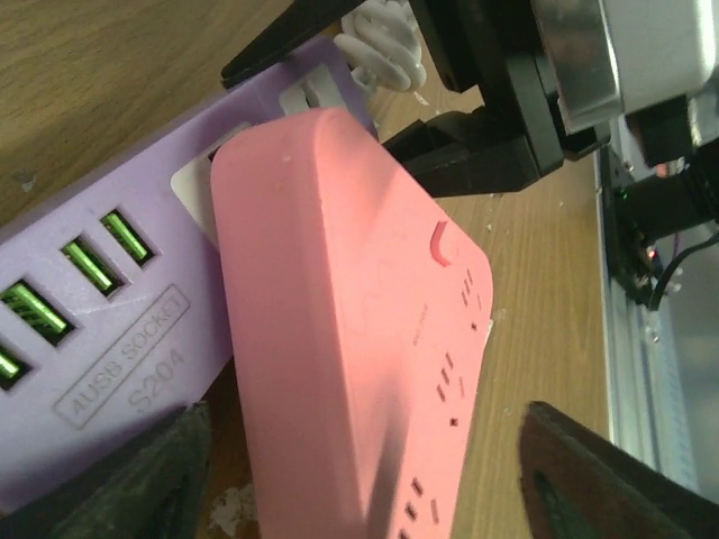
### If a robot sorting these two by position mixed up its rule and ordered them left-to-right instead of right-to-left, which comes first, the purple power strip or the socket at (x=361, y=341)?
the purple power strip

### Dragging a cursor across the photo from the right edge to the left edge, which would it pass first, the socket or the purple power strip?
the socket

